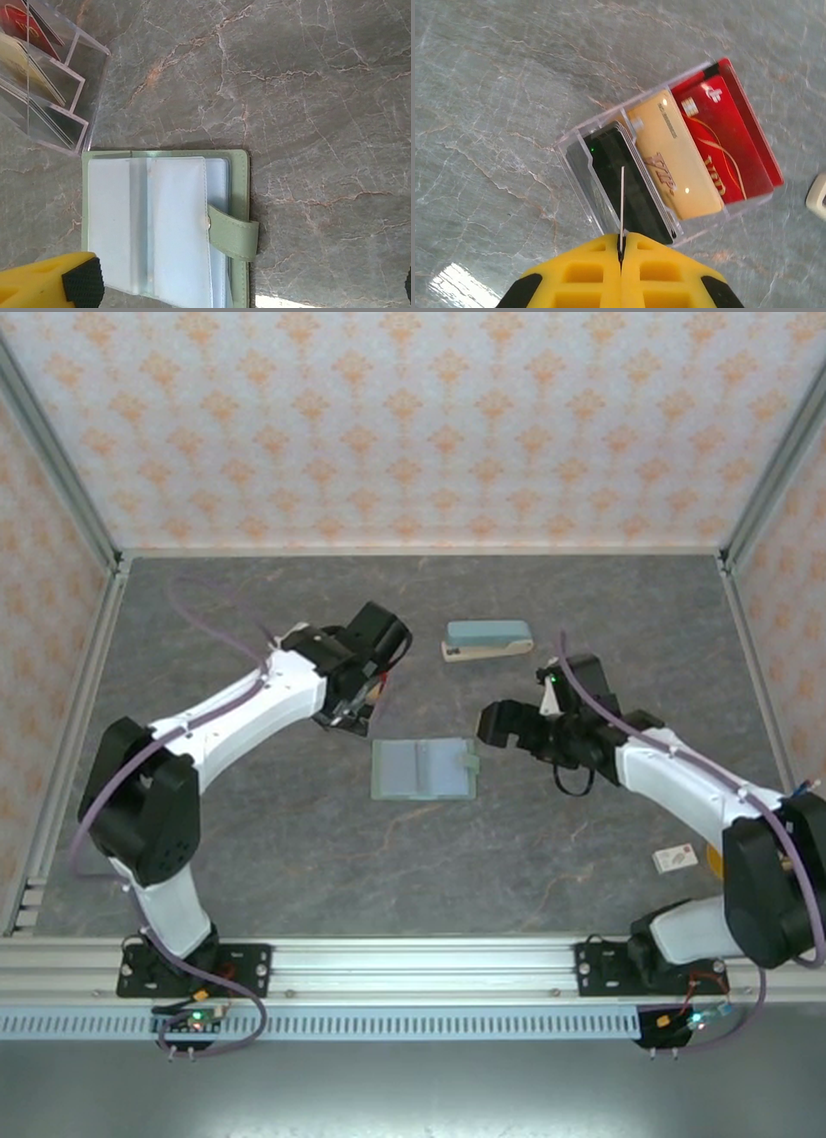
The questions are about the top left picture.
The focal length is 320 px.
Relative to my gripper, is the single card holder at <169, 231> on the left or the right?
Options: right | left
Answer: left
